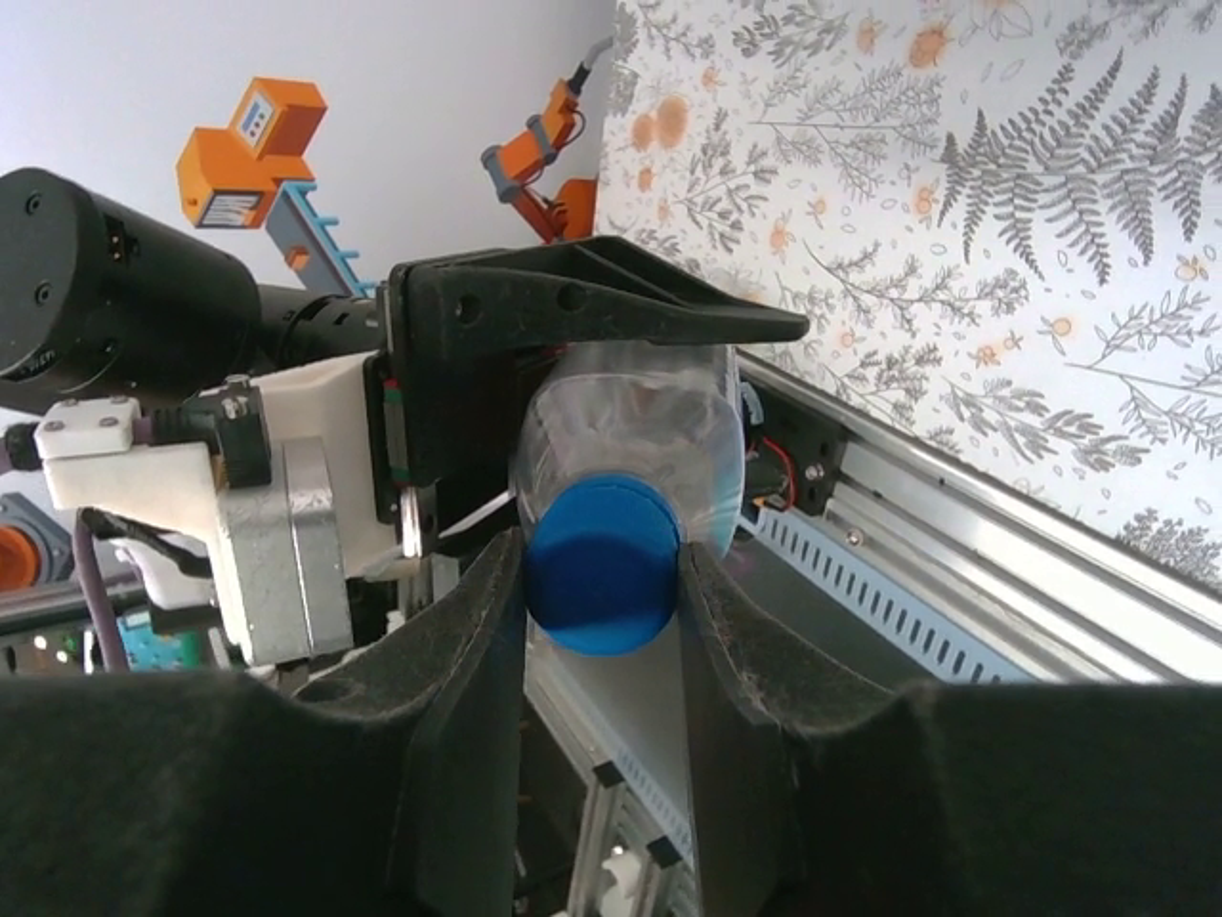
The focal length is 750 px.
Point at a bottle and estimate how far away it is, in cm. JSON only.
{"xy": [621, 402], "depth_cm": 18.8}
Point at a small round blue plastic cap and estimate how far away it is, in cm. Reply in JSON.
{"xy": [604, 545], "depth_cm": 13.4}
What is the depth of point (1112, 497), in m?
0.365
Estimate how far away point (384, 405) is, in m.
0.203
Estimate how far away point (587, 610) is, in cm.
13.9
